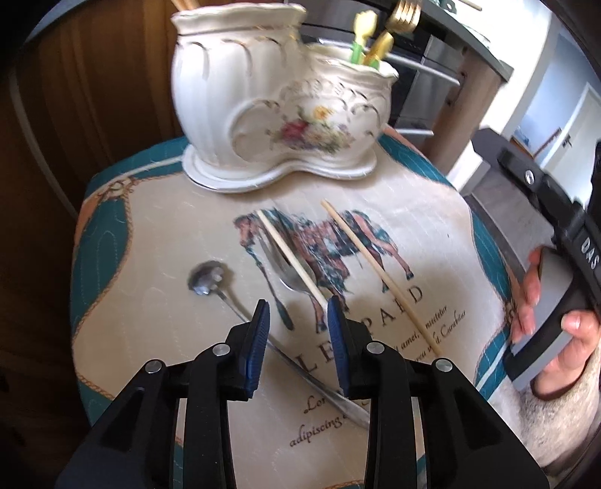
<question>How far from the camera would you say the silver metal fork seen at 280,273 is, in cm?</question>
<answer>16.1 cm</answer>
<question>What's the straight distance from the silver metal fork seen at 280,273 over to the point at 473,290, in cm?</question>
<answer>18.3 cm</answer>
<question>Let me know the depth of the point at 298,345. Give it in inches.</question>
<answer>5.4 in</answer>
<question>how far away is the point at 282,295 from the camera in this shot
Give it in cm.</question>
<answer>15.3 cm</answer>
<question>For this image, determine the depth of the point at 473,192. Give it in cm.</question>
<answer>120.7 cm</answer>
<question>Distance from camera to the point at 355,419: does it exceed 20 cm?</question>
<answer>no</answer>
